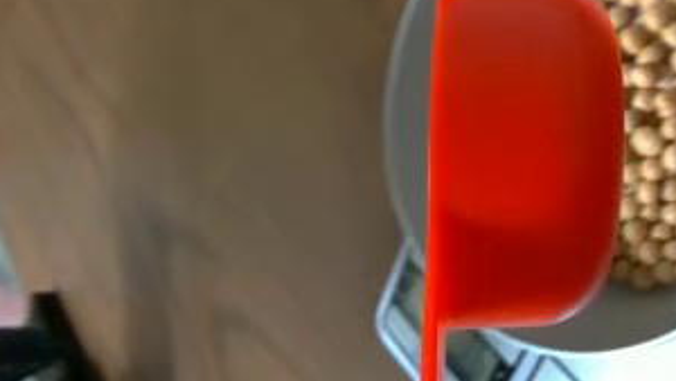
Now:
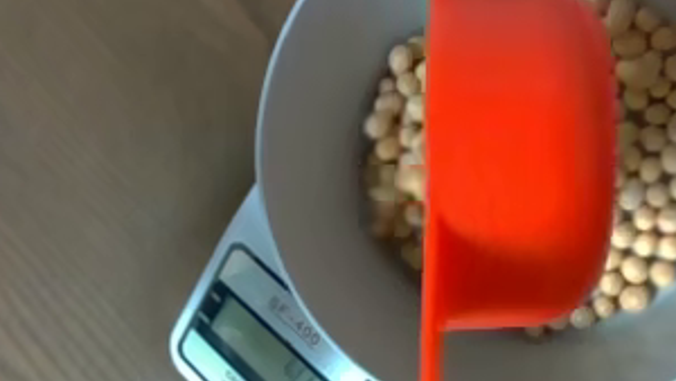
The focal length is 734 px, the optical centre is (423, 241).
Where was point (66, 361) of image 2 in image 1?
[312, 339]
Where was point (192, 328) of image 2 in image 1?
[393, 304]
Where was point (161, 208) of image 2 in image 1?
[377, 207]
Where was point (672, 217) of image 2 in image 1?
out of view
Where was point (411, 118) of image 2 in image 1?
hidden
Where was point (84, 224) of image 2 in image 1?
[325, 224]
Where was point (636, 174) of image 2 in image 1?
out of view
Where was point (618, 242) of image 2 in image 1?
out of view
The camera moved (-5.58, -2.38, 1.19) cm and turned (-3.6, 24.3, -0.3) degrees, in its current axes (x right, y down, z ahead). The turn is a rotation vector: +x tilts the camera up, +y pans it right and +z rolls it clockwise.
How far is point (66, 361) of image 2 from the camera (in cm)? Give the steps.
Match in image 1: (312, 339)
Lens distortion: small
Without the rotation = (312, 339) rotated by (3.6, -24.3, 0.3) degrees = (-50, 303)
Parallax in x = -50 − 66 = -116 px
Pixels from centre = -50 − 423 = -473 px
Depth = (focal length × move right − pixels from centre × move ahead) / parallax = (734 × (-5.58) − (-473) × 1.19) / (-116) = (-4095.72 − (-562.87)) / (-116) = -3532.85 / (-116) = 30.5 cm
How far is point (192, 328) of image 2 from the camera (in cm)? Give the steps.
Match in image 1: (393, 304)
Lens distortion: small
Without the rotation = (393, 304) rotated by (3.6, -24.3, 0.3) degrees = (55, 261)
Parallax in x = 55 − 192 = -137 px
Pixels from centre = 55 − 423 = -368 px
Depth = (focal length × move right − pixels from centre × move ahead) / parallax = (734 × (-5.58) − (-368) × 1.19) / (-137) = (-4095.72 − (-437.92)) / (-137) = -3657.8 / (-137) = 26.7 cm
